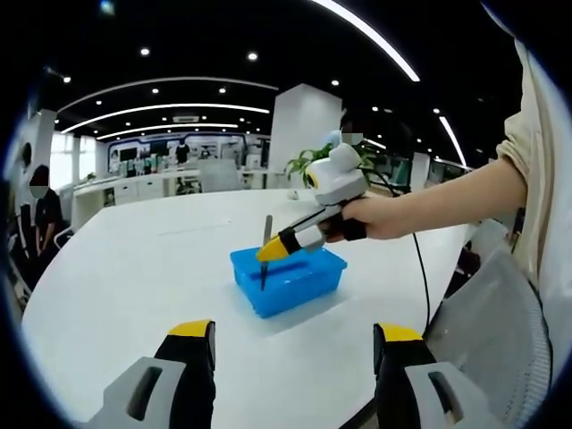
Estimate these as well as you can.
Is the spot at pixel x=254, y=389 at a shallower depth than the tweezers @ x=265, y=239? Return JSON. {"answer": true}
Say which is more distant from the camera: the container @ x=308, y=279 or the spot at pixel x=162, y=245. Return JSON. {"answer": "spot at pixel x=162, y=245"}
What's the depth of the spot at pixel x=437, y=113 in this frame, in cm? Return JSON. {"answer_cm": 230.3}
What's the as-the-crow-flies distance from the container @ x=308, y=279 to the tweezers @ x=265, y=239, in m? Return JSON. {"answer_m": 0.084}
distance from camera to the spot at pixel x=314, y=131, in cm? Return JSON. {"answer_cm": 289.6}
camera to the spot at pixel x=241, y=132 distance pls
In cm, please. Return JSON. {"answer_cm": 437.2}
